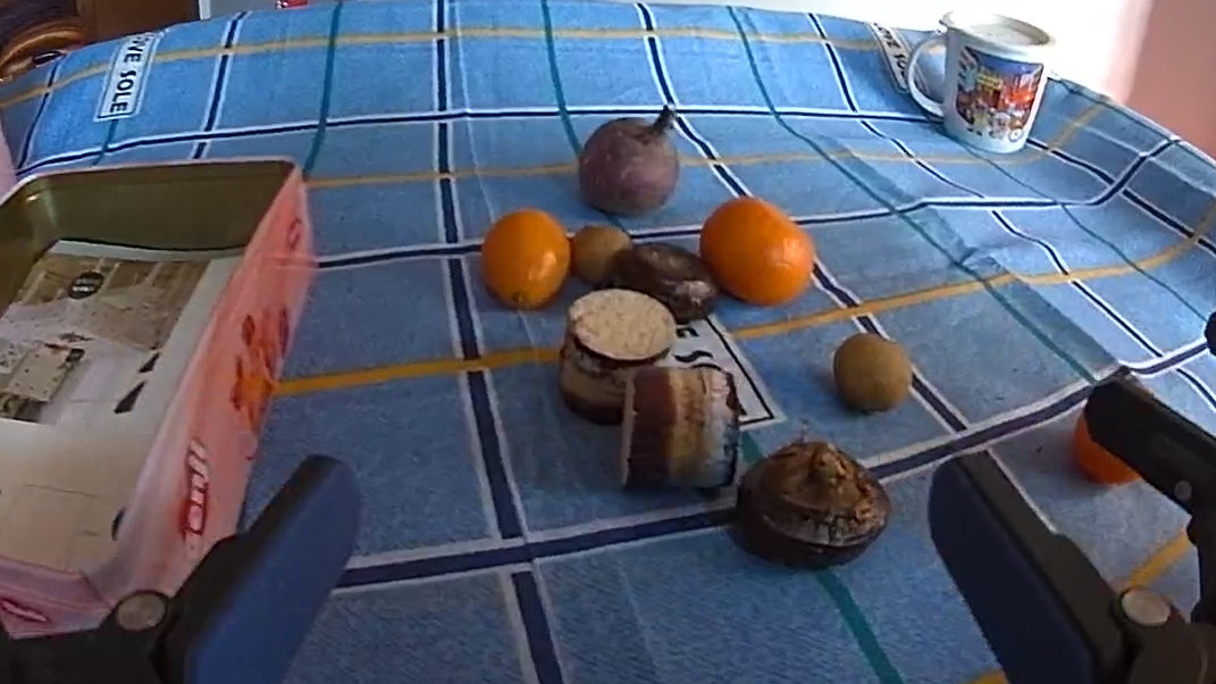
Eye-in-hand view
1. If the photo were read like a map with north at the top, which of the mug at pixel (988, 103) or the orange at pixel (754, 248) would be further south?
the orange
2. In a mirrored, selfie-style preview of this shot, which way from the mug is the orange at pixel (754, 248): left or right?
right
3. If the photo were rotated 180 degrees, which side would the mug end up on, left or right?
left
4. If you index the photo as a matrix with rows counted from the top, does the mug sit in a later row than the orange at pixel (754, 248)?
no
